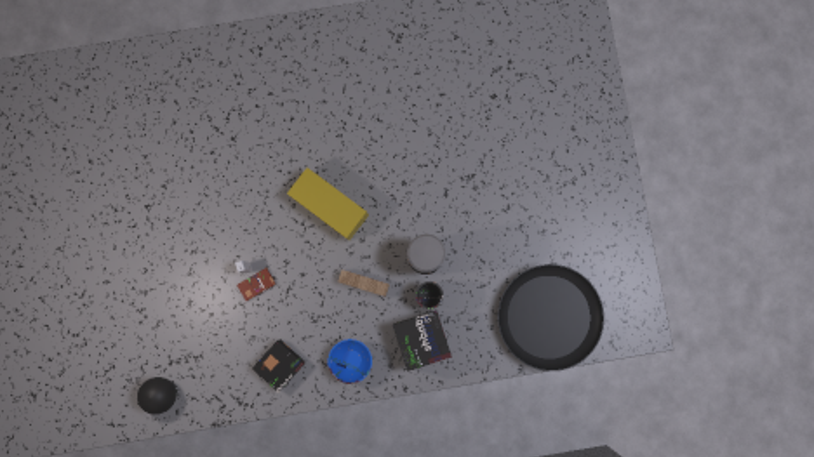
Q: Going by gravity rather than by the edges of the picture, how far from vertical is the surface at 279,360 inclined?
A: 90°.
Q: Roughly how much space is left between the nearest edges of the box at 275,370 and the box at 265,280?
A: 9cm.
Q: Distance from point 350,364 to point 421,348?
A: 15cm.
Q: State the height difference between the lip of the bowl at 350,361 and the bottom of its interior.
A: 3cm.
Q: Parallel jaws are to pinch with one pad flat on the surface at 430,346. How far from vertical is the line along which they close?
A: 0°.
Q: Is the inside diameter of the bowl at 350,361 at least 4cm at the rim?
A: Yes.
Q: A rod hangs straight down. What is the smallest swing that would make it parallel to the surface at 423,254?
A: 90°.
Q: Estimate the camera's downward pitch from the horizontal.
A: 84°.
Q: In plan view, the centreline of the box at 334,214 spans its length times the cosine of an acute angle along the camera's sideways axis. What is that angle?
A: 37°.
